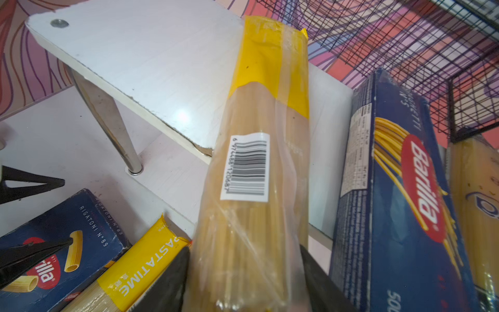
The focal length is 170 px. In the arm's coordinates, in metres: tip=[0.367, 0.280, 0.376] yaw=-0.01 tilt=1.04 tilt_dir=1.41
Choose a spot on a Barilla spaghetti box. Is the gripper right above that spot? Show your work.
Barilla spaghetti box: pixel (401, 267)
Spot straight below the gripper: (231, 257)
Gap right in the image ≈ 0.084 m
Gap up in the image ≈ -0.005 m
Image right, in the arm's axes = (cos(yaw), sin(yaw)) = (cos(-0.01), sin(-0.01)) = (1.000, -0.010)
Image up, in the arm's axes = (-sin(yaw), cos(yaw)) = (0.010, 1.000)
Move = gap right * image right + gap up * image up = 0.084 * (1.000, -0.010) + (-0.005) * (0.010, 1.000) = (0.084, -0.006) m
New position = tip + move = (0.367, 0.280) + (0.084, -0.006) = (0.451, 0.274) m
Length of the move = sqrt(0.084^2 + (-0.006)^2) = 0.084 m
Lined up (within 0.02 m)? 0.084 >= 0.02, so no
